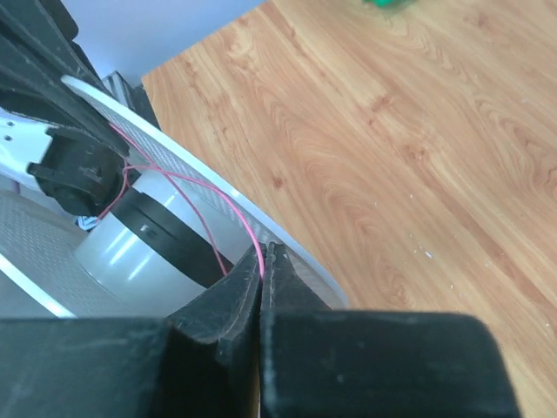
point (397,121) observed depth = 463 mm.
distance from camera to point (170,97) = 608 mm.
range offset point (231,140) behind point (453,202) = 130 mm.
